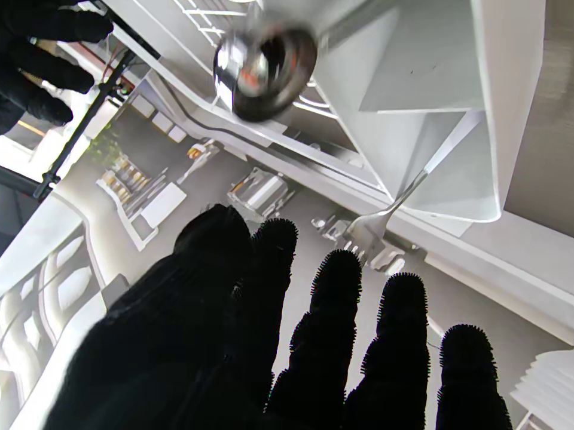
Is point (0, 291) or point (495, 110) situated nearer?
point (495, 110)

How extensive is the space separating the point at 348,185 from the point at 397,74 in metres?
0.38

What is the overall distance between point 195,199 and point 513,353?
564 millimetres

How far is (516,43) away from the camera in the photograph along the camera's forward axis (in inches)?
4.30

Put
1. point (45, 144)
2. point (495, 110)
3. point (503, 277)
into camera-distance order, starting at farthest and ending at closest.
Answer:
point (45, 144) → point (503, 277) → point (495, 110)

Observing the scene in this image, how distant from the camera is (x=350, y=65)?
12.9cm

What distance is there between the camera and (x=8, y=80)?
10.13 inches

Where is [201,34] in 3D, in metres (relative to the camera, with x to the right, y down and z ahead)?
(-0.120, -0.254, 0.472)

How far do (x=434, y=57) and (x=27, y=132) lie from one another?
3575 mm

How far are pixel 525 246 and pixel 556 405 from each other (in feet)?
0.52

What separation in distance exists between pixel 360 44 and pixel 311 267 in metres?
0.35

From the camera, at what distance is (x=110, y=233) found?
0.75 meters

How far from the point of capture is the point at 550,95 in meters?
0.21

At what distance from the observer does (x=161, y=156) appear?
87.8 centimetres

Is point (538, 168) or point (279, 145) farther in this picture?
point (279, 145)

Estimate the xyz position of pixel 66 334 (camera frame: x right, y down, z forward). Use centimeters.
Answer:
(-41.4, 22.4, 60.8)

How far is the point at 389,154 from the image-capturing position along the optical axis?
0.540 feet

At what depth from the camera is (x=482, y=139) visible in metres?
0.17

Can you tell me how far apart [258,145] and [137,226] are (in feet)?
1.02

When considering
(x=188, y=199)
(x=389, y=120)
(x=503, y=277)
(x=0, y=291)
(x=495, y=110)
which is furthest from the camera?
(x=0, y=291)

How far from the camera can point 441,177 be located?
178mm

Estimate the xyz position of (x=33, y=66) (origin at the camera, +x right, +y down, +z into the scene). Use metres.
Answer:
(-0.201, -0.117, 0.264)

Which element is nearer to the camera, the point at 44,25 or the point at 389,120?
the point at 389,120
